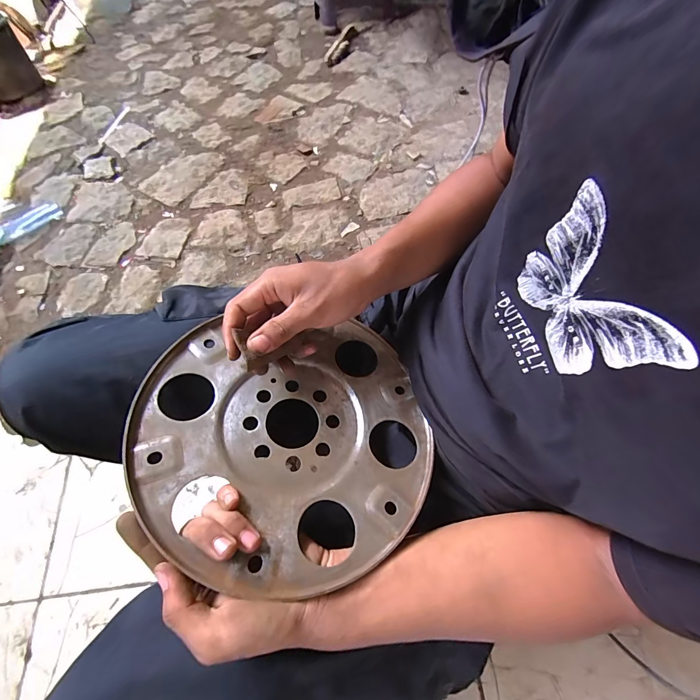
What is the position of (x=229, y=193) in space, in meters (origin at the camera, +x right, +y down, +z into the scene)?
(-0.395, -0.512, 1.129)

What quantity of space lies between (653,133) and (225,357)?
1.123 ft

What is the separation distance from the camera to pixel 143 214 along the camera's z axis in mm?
1107

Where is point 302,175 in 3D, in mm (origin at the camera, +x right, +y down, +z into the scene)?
(-159, -583, 1149)

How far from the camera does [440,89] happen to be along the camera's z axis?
1.265 meters

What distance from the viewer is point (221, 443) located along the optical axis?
302mm

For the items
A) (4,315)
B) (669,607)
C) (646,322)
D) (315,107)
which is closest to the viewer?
(646,322)

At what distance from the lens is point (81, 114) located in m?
1.358

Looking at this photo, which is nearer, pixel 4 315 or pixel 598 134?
pixel 598 134

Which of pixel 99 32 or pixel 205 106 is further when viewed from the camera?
pixel 99 32

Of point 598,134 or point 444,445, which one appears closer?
point 598,134

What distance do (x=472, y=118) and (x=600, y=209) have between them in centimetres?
123.0

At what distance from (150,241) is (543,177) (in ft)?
3.714

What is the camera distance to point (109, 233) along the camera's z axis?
1.088 meters

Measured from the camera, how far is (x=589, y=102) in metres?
0.196

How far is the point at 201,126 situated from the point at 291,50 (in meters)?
0.545

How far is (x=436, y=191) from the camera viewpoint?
1.275 ft

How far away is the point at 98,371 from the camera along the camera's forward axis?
0.310 meters

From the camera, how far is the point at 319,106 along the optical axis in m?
1.295

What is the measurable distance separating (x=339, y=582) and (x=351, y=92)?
1550 mm

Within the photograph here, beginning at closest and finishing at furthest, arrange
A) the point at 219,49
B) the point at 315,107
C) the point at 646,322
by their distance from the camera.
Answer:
1. the point at 646,322
2. the point at 315,107
3. the point at 219,49

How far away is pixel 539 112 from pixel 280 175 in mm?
1074

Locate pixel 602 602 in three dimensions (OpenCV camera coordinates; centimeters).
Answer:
(18.6, 18.7, 25.5)
